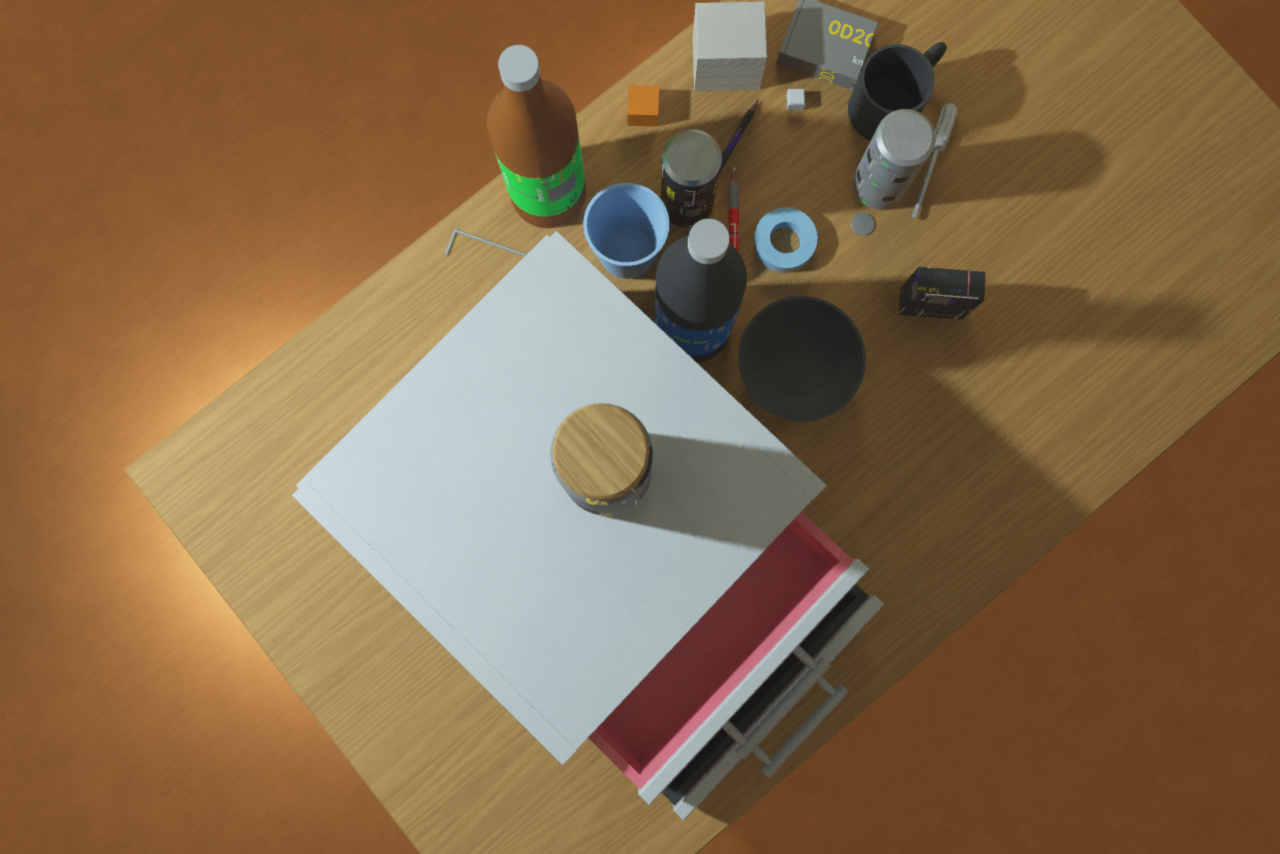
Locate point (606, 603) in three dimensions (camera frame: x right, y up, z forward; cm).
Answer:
(-2.6, -13.8, 97.1)

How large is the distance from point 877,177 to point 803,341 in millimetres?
171

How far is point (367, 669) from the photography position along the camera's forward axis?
117.3 cm

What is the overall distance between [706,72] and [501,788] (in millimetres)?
711

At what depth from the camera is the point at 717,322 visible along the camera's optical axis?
104.1 centimetres

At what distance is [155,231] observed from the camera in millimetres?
2020

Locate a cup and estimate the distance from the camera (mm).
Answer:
(626, 228), 1226 mm

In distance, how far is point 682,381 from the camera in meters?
0.995

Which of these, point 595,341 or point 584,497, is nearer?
point 584,497

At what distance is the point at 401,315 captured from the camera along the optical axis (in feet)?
3.998

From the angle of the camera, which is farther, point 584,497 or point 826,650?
point 826,650

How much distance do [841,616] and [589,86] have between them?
1230 millimetres

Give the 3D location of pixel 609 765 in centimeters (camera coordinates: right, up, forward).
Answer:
(-2.9, -31.7, 116.1)

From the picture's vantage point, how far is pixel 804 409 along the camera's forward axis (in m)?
1.189

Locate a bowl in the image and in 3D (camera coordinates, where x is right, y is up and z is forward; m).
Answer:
(802, 358), at (0.159, 0.067, 1.208)

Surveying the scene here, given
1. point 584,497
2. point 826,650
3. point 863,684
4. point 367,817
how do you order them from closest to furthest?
point 584,497
point 826,650
point 863,684
point 367,817

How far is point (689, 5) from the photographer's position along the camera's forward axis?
206.9 centimetres

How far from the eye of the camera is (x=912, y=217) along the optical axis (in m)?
1.224

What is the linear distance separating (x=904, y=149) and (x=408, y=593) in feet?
1.892
